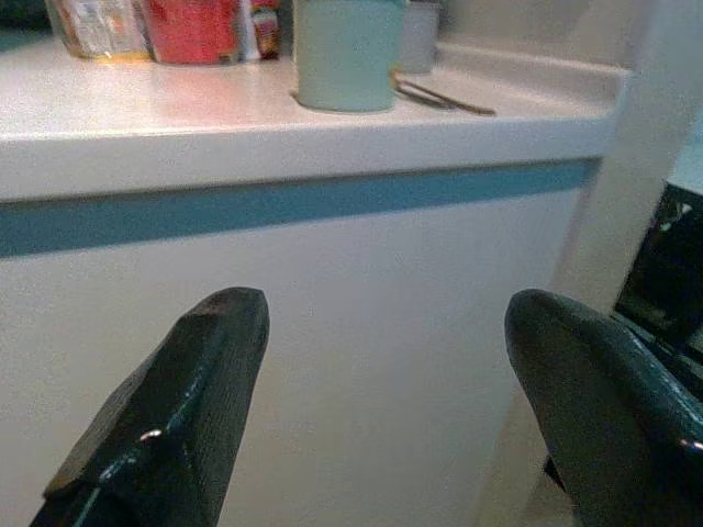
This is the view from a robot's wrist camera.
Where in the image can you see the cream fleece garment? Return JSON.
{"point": null}

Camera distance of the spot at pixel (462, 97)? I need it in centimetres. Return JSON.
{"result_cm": 43.2}

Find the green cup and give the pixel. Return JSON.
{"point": [346, 56]}

